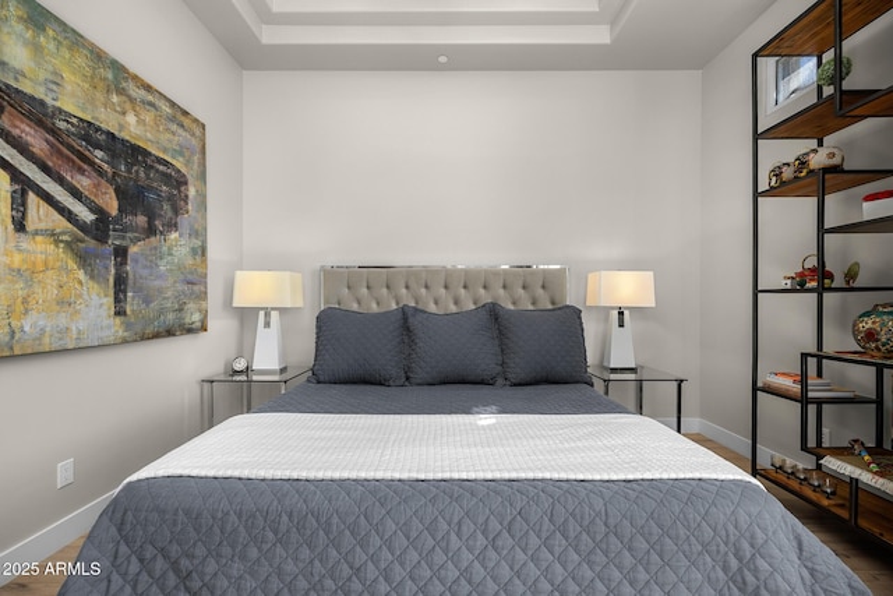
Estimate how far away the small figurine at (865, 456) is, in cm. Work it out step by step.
Edge pixels: (852, 438), (874, 472)
Actual size ≈ 16.9 cm
Size in pixels = √((874 - 852)² + (472 - 438)²) = 40 px
Focal length ≈ 550 px
Distance from the camera = focal length × actual size / size in pixels = 550 × 16.9 / 40 = 232.4 cm
